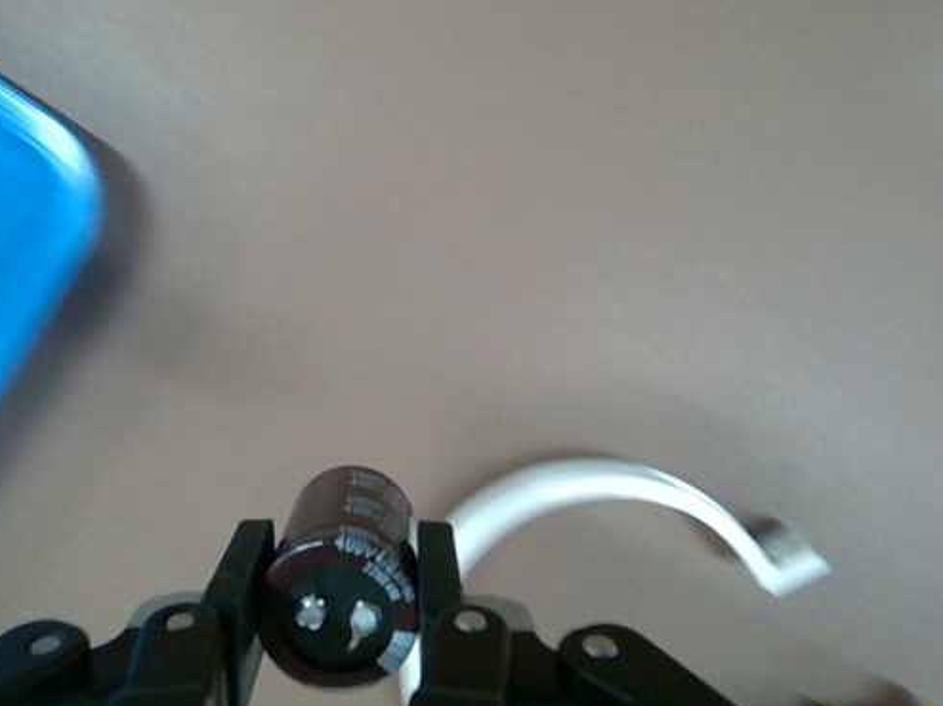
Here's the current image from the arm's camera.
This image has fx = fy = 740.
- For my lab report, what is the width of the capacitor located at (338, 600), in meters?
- Approximately 0.028 m.
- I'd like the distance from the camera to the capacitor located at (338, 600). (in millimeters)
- Approximately 135 mm.
